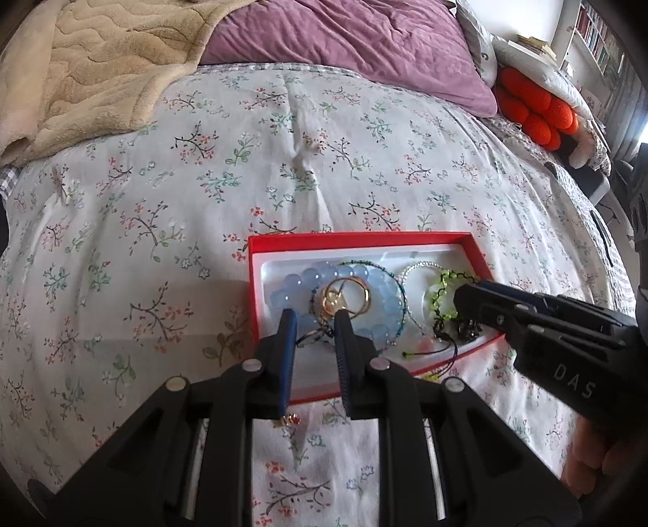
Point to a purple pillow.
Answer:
(344, 40)

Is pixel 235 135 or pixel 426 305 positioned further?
pixel 235 135

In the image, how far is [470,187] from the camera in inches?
11.95

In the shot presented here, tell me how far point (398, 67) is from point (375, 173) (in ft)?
1.25

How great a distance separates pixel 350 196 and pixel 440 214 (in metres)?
0.11

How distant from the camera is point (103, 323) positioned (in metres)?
0.14

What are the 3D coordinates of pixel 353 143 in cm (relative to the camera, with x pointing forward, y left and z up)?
(27.8, -4.8, 13.6)

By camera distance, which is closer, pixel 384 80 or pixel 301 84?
pixel 301 84

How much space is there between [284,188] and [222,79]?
227mm

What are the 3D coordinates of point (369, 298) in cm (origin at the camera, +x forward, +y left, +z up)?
(14.8, -3.4, -2.6)

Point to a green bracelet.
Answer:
(441, 292)

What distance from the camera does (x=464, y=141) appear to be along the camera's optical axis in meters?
0.34

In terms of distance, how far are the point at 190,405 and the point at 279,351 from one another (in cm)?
3.8

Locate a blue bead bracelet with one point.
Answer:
(299, 283)

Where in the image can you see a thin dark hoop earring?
[312, 336]

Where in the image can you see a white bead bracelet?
[418, 264]

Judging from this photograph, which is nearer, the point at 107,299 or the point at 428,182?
the point at 107,299

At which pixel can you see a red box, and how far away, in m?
(356,237), 0.156 m

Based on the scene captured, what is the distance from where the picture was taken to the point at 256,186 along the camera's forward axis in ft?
0.75

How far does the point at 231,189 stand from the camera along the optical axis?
0.724 feet

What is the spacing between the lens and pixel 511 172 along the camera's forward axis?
343 mm

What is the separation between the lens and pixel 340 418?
141 mm

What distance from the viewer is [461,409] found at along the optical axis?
5.3 centimetres
